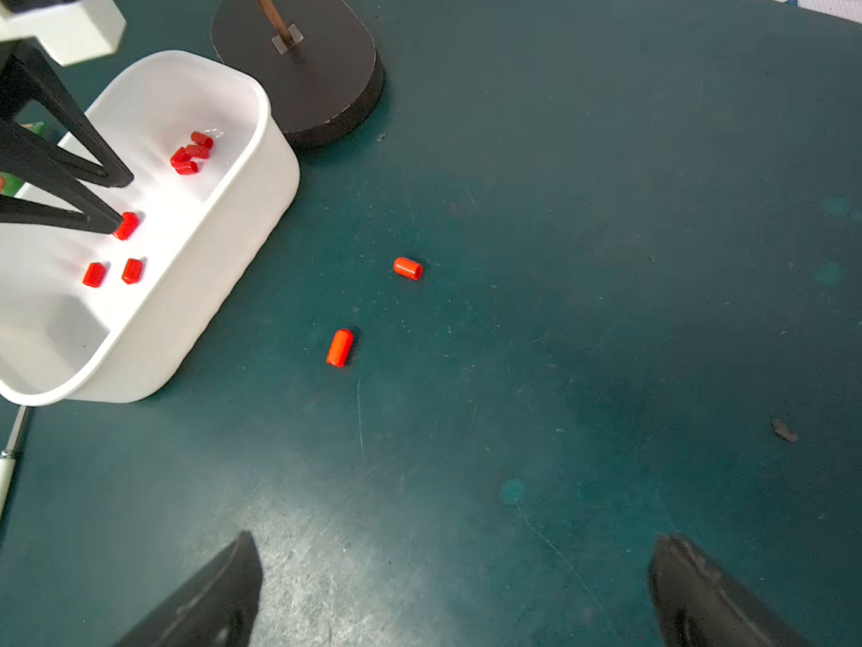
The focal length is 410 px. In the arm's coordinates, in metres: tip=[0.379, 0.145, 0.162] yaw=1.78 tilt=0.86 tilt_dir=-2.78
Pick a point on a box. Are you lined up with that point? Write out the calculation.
Box: pixel (235, 227)
Spot straight below the gripper: (492, 535)
Gap right in the image ≈ -0.177 m
Gap up in the image ≈ 0.186 m
Image right, in the arm's axes = (cos(yaw), sin(yaw)) = (cos(1.78), sin(1.78)) = (-0.208, 0.978)
Image up, in the arm's axes = (-sin(yaw), cos(yaw)) = (-0.978, -0.208)
Move = gap right * image right + gap up * image up = -0.177 * (-0.208, 0.978) + 0.186 * (-0.978, -0.208) = (-0.145, -0.212) m
New position = tip + move = (0.379, 0.145) + (-0.145, -0.212) = (0.234, -0.067) m
Length of the move = sqrt((-0.145)^2 + (-0.212)^2) = 0.257 m
Lined up (within 0.02 m)? 0.257 >= 0.02, so no
